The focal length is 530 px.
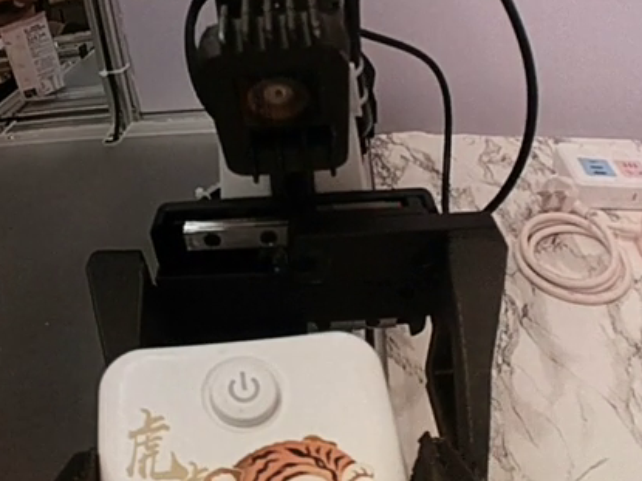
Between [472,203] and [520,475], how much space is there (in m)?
0.273

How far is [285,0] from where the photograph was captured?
119 millimetres

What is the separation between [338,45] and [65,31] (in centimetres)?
120.2

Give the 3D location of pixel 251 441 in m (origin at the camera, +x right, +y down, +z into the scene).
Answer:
(-0.011, 0.035, 0.089)

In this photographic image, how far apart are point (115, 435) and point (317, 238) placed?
0.099m

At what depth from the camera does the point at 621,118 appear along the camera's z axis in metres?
0.659

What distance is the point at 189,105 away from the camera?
0.672 m

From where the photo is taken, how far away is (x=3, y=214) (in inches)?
19.66

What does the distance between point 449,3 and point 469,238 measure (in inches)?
20.12

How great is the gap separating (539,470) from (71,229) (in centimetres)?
44.1

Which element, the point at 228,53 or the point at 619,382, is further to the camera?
the point at 619,382

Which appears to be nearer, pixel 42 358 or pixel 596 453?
pixel 596 453

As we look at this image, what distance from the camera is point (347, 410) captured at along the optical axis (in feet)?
0.313

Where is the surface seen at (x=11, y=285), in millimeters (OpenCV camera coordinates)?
(-267, 42, 409)

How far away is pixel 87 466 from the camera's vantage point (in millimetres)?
81

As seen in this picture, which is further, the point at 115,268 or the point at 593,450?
the point at 593,450

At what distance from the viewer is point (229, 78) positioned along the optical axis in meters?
0.121

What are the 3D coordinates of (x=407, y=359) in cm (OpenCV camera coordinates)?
(5.9, 7.9, 34.8)

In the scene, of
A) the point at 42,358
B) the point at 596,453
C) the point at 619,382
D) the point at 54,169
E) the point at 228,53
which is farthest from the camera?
the point at 54,169

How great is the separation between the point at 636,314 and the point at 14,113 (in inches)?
33.48

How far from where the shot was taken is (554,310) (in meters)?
0.377

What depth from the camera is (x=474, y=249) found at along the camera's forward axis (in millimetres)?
164

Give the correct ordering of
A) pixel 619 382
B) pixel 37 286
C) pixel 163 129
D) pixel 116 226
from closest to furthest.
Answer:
pixel 619 382 < pixel 37 286 < pixel 116 226 < pixel 163 129
